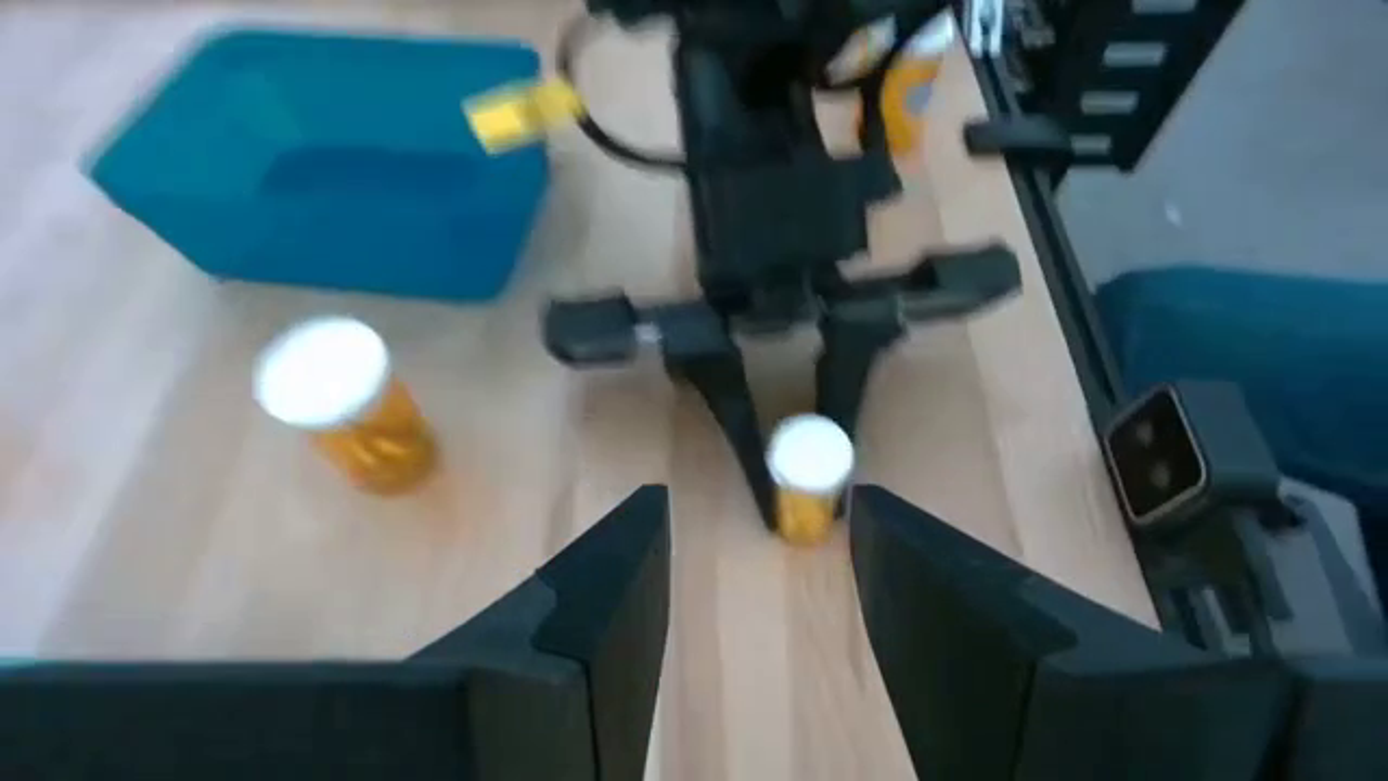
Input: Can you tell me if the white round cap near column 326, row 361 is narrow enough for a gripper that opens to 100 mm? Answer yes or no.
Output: Yes
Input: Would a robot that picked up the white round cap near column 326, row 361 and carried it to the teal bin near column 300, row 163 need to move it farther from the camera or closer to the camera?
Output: Farther
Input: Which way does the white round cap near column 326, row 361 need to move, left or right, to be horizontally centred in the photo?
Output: Right
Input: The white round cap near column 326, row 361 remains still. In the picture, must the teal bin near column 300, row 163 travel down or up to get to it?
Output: Down
